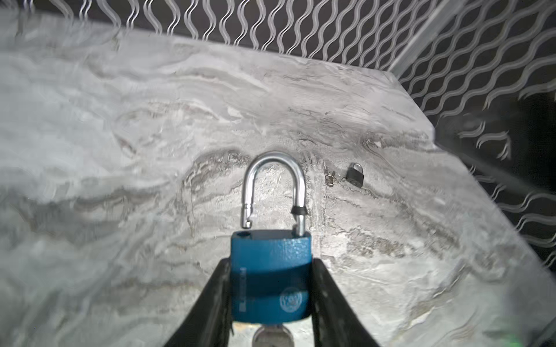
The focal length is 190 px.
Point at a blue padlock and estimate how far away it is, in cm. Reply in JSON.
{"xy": [271, 258], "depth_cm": 8.4}
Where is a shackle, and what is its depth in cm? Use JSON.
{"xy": [294, 168], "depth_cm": 9.5}
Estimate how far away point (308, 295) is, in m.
0.09
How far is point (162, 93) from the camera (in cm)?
35.7
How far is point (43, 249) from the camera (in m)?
0.21
